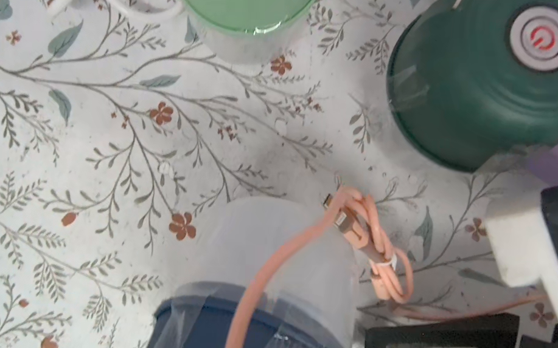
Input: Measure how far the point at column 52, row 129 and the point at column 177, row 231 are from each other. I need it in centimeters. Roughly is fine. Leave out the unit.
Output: 11
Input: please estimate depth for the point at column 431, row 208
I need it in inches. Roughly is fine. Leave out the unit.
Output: 11
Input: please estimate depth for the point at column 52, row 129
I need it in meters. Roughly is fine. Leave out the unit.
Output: 0.27
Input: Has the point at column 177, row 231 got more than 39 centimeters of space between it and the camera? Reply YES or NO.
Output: NO
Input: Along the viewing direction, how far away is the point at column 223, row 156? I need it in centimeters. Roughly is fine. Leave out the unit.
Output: 28
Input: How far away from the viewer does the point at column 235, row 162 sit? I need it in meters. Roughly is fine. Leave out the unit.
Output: 0.28
